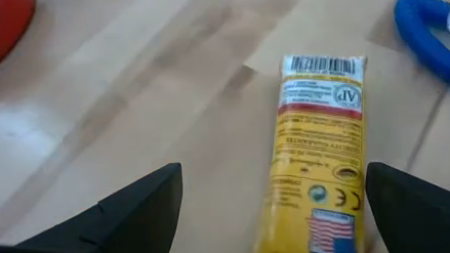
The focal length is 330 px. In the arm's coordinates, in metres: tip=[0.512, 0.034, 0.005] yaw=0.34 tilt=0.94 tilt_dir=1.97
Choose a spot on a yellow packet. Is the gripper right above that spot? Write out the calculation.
Yellow packet: pixel (319, 184)
Going straight down, the gripper lands at: (276, 174)
Offset right in the picture: about 0.013 m
Offset up in the picture: about -0.005 m
Picture right, in the arm's axes = (cos(yaw), sin(yaw)) = (cos(0.34), sin(0.34)) = (0.943, 0.333)
Picture up, in the arm's axes = (-sin(yaw), cos(yaw)) = (-0.333, 0.943)
Move = offset right * picture right + offset up * picture up = 0.013 * (0.943, 0.333) + (-0.005) * (-0.333, 0.943) = (0.014, 0.000) m
New position = tip + move = (0.512, 0.034) + (0.014, 0.000) = (0.526, 0.034) m
Length of the move = sqrt(0.014^2 + 0.000^2) = 0.014 m
Lined up (within 0.02 m)? 0.014 < 0.02, so yes
